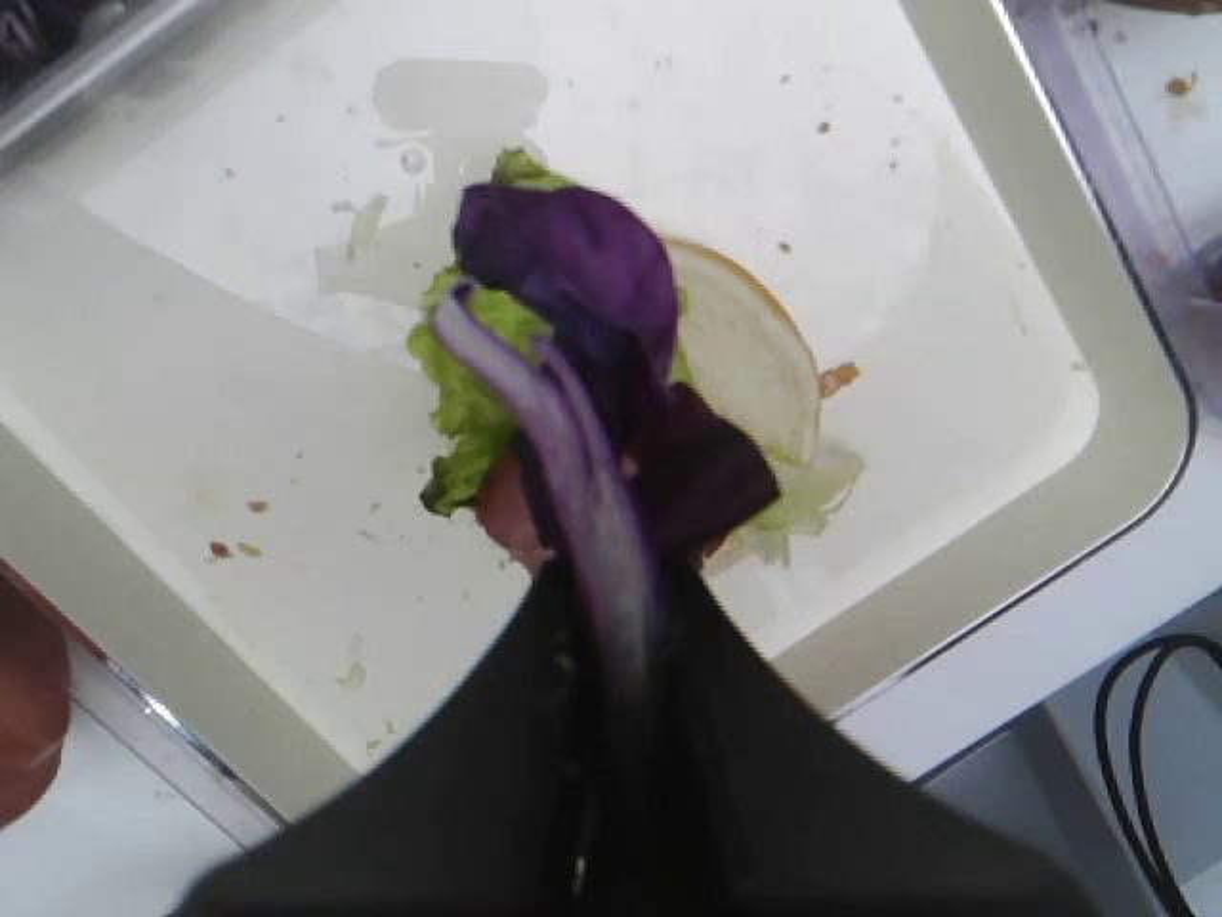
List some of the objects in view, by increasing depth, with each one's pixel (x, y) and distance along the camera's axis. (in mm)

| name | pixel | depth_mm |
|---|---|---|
| white plastic tray | [214, 281] | 219 |
| white bread bun | [747, 356] | 228 |
| clear plastic container | [1135, 94] | 234 |

